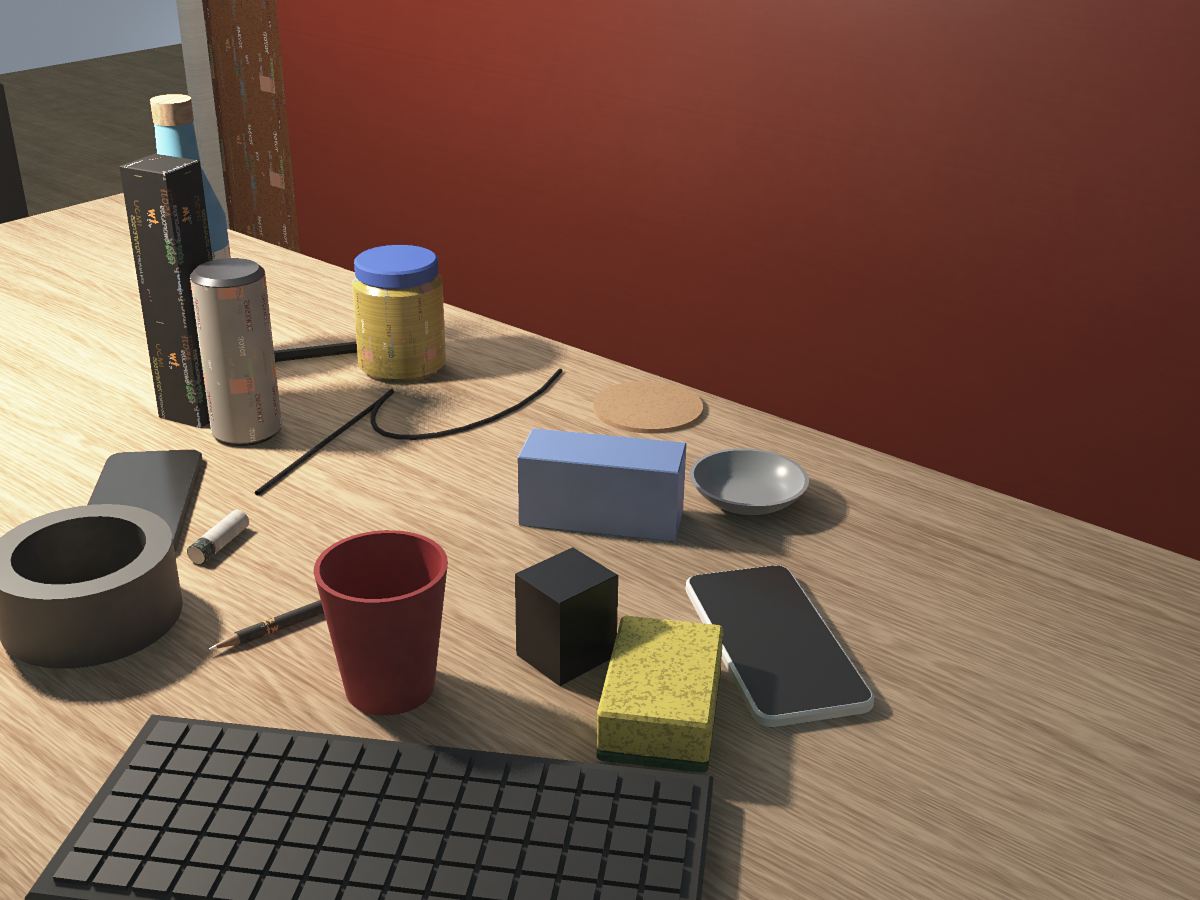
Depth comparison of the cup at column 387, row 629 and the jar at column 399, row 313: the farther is the jar.
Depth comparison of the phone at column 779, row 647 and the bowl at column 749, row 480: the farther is the bowl.
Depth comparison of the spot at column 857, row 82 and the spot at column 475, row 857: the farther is the spot at column 857, row 82.
